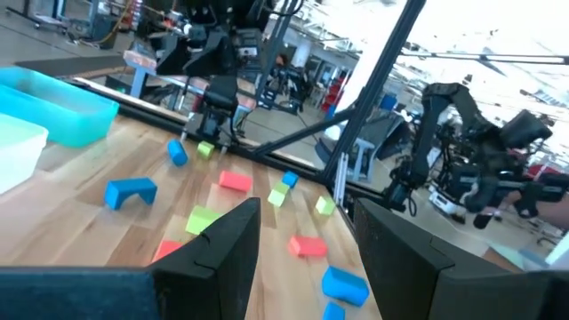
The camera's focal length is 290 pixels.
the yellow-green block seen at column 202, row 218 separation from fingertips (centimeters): 34
